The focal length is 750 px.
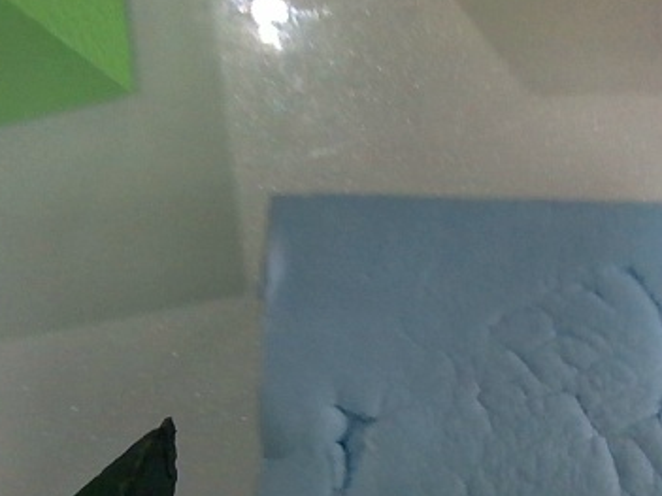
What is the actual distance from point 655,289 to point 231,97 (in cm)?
11.4

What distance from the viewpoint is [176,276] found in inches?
6.22

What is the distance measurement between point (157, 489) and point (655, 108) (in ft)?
0.374

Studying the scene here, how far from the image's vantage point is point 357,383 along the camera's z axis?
70 mm

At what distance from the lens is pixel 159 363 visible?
0.155 m

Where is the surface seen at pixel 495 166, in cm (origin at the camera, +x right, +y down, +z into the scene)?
(3.3, -1.6, 14.8)

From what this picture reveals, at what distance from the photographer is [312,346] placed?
7.2 centimetres

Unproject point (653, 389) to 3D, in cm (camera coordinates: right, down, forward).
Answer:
(2.9, 1.3, 6.6)

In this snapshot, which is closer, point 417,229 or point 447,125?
point 417,229

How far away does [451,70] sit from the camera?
15.4 centimetres

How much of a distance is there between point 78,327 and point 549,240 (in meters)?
0.118

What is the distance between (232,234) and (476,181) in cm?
5.1

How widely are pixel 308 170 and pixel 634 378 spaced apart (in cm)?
10.0

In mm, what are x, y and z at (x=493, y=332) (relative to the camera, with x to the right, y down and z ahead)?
(15, 8, 69)

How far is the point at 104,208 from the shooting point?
0.164 meters

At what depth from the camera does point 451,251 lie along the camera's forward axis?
7.1 cm

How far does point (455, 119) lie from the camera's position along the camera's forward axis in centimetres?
15.2

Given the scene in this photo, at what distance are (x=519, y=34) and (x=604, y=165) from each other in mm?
32

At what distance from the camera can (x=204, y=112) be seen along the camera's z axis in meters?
0.163

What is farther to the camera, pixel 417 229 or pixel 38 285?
pixel 38 285

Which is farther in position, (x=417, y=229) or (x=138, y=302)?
(x=138, y=302)
